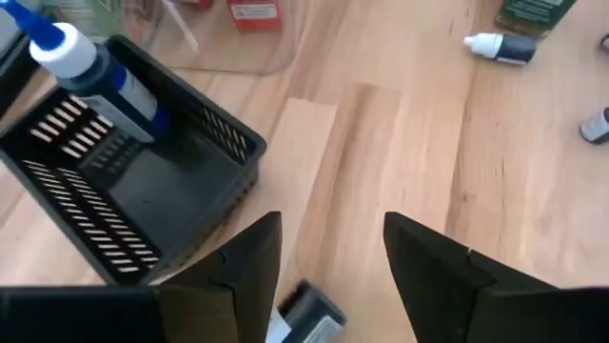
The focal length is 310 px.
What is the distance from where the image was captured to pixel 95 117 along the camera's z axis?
0.790 feet

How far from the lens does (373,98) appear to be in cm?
24.2

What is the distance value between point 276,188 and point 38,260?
7.29 inches

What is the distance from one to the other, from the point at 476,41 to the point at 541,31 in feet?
0.167

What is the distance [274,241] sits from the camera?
91 millimetres

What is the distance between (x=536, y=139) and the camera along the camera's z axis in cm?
21.6

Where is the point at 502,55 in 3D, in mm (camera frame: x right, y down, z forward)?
(149, -90, 232)

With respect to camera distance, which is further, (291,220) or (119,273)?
(291,220)

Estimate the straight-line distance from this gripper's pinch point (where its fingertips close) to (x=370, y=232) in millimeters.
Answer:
104

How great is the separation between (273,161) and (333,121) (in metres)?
0.056

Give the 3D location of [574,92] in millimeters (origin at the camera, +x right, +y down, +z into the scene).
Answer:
(197, -60, 225)

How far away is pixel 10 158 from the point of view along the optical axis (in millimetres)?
197

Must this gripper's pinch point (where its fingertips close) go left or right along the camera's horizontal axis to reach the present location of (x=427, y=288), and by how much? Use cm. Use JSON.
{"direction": "right", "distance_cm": 2.0}

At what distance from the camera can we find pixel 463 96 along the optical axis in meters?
0.234

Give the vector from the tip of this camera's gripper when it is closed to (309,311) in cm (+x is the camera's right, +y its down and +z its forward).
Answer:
(-0.9, 5.3, 5.2)

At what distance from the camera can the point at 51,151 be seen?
0.227 m

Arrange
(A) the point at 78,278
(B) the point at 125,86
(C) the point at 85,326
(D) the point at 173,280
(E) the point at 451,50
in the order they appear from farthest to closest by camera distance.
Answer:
(E) the point at 451,50, (A) the point at 78,278, (B) the point at 125,86, (D) the point at 173,280, (C) the point at 85,326

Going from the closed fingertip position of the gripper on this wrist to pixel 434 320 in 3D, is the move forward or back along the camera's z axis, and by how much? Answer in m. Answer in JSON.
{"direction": "back", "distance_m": 0.036}

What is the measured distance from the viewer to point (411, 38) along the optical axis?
0.258m

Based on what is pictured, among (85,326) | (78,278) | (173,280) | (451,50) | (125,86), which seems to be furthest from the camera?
(451,50)

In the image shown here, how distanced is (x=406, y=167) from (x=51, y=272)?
0.879ft

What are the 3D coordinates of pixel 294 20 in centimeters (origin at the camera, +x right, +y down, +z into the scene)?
(-1.1, -14.0, 28.0)

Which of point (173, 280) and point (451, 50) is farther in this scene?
point (451, 50)

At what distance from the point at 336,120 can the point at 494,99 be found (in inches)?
4.71

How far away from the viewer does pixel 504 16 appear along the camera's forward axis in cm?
24.0

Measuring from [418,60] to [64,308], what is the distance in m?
0.268
